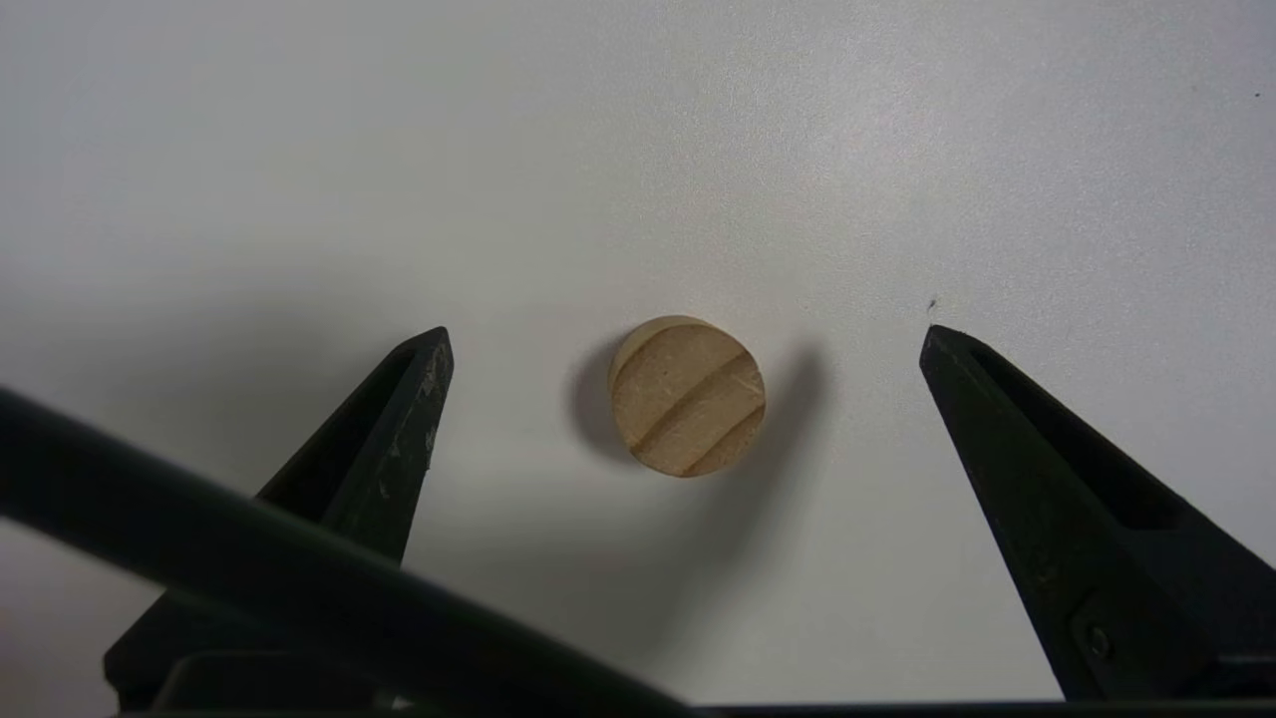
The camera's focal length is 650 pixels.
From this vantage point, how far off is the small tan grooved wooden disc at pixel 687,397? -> 0.130 m
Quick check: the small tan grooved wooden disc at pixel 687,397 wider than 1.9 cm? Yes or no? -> yes
